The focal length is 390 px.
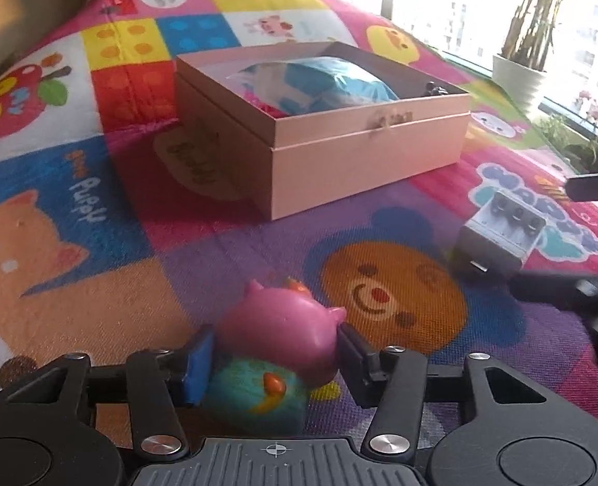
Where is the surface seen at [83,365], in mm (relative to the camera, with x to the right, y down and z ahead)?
(-53, 31, 83)

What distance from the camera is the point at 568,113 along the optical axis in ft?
4.963

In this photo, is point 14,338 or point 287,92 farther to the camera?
point 287,92

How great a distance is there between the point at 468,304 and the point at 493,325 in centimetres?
2.0

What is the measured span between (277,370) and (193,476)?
0.069 m

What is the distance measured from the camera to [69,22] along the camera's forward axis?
1.345 feet

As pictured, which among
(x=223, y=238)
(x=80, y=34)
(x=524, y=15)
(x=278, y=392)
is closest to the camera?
(x=278, y=392)

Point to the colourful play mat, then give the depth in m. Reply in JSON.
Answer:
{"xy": [66, 206], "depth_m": 0.248}

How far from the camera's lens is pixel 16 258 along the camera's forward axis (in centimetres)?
20.1

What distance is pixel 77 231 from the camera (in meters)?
0.229

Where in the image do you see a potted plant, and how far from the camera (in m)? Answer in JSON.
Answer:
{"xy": [522, 71], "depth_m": 1.410}

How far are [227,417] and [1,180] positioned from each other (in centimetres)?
30.5

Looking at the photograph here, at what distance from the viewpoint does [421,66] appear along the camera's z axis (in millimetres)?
601

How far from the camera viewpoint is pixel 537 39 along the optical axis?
4.490 feet

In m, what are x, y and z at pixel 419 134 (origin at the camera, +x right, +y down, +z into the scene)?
(0.092, -0.082, 0.278)

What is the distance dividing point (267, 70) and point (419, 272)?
196 mm

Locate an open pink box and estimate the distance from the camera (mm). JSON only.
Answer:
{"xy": [325, 124], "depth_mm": 228}

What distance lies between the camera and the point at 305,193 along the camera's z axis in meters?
0.250

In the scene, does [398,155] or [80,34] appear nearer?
[398,155]

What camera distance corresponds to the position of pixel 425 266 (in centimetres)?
22.8
